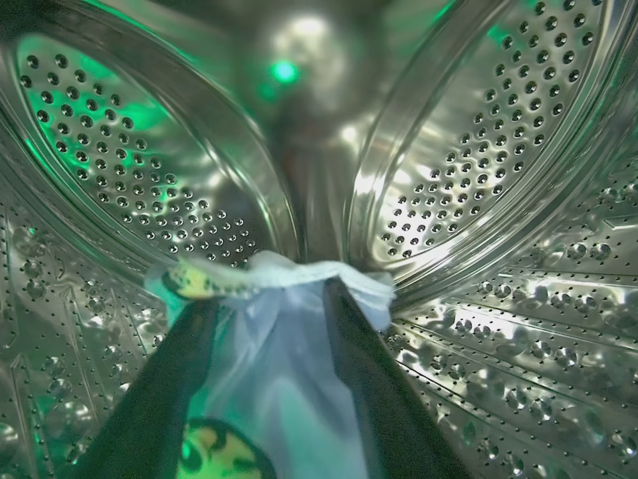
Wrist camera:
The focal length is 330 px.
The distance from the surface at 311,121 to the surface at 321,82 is 25mm.
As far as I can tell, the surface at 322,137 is 222mm from the camera.
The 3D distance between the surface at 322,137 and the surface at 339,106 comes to 22mm.
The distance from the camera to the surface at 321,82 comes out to 201mm.
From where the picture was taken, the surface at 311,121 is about 215mm away.
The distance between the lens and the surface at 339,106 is 212mm.
